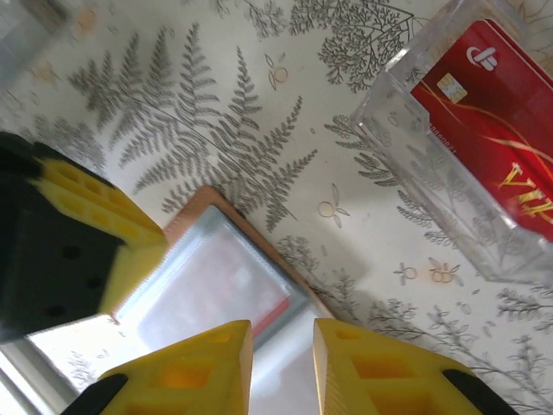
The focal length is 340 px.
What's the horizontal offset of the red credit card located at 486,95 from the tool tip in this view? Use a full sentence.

Lining my fingers up with the red credit card located at 486,95 takes a sideways move of 7 cm right.

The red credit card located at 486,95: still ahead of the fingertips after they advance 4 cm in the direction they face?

yes

